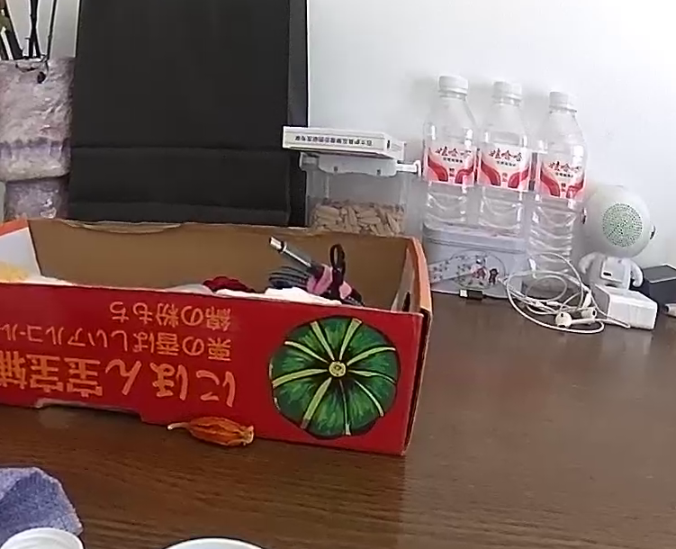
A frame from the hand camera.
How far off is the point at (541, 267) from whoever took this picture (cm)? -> 73.6 centimetres
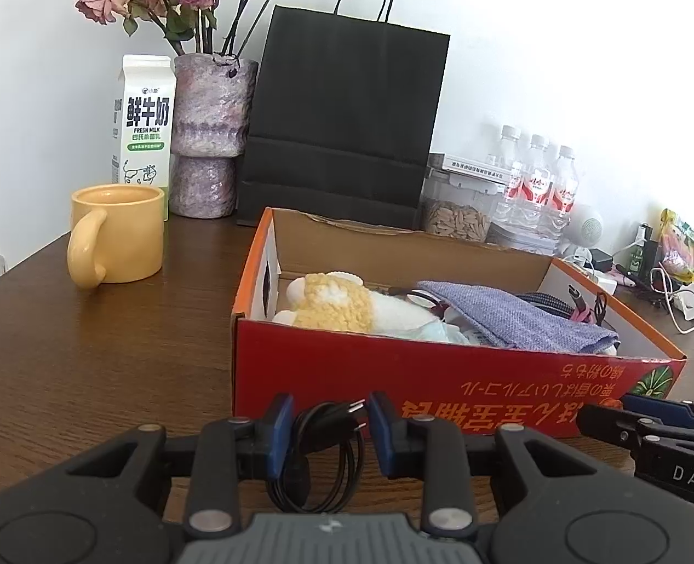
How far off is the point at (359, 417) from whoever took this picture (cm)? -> 15.1 centimetres
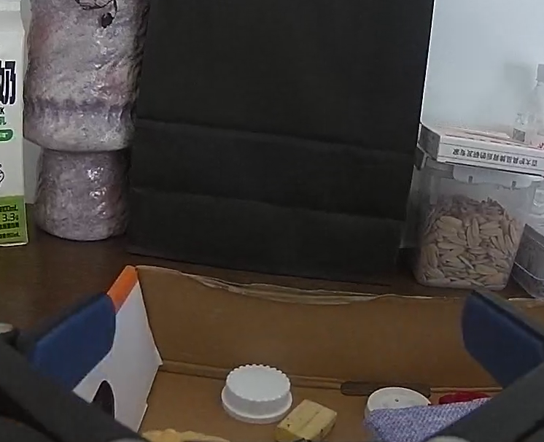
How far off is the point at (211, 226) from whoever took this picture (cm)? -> 50.0 centimetres
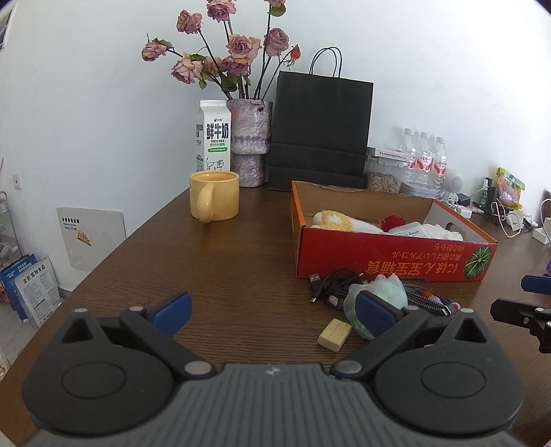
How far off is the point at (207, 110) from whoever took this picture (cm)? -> 56.2 centimetres
